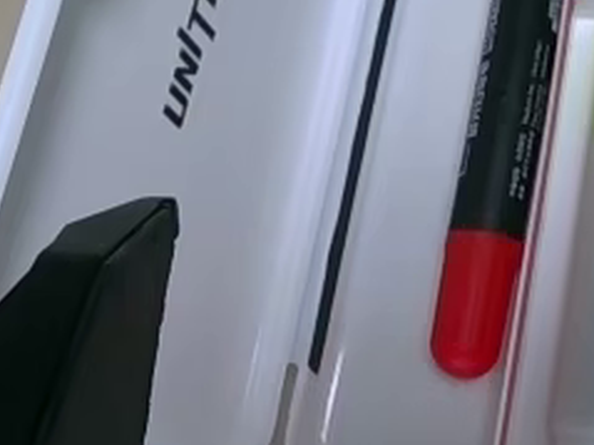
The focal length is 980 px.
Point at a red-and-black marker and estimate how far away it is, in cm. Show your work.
Pixel: (483, 247)
Edge pixels: (467, 127), (543, 141)
Size in pixels = sqrt((543 - 467)**2 + (141 - 127)**2) = 77 px
Actual size ~ 1.8 cm
Depth = focal length * actual size / size in pixels = 980 * 1.8 / 77 = 22.9 cm
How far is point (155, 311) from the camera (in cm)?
11.6
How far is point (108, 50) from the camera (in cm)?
19.1
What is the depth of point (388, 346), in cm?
23.3
